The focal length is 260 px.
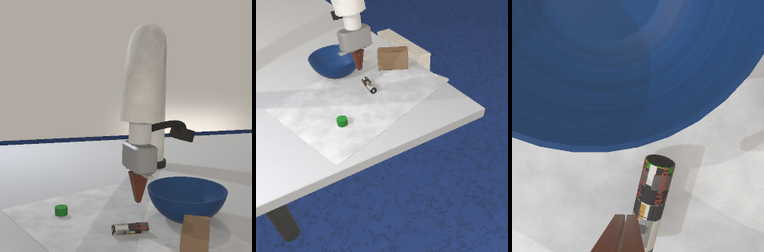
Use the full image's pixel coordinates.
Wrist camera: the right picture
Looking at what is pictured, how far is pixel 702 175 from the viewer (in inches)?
7.49

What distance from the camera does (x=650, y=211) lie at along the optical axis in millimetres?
176

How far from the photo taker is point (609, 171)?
19.2 cm

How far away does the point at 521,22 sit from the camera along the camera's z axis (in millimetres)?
154

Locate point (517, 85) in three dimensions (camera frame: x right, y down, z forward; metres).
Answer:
(-0.062, -0.021, 0.141)

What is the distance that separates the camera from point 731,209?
0.20 m

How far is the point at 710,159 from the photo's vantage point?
18.7 cm

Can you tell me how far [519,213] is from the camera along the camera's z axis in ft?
0.67

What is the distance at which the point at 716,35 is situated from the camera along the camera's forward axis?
13.4 centimetres

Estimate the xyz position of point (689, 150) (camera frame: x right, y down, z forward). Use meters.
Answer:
(0.037, 0.017, 0.185)

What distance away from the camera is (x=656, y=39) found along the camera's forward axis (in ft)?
0.52

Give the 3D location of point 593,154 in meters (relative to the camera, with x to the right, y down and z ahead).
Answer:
(-0.031, 0.020, 0.189)
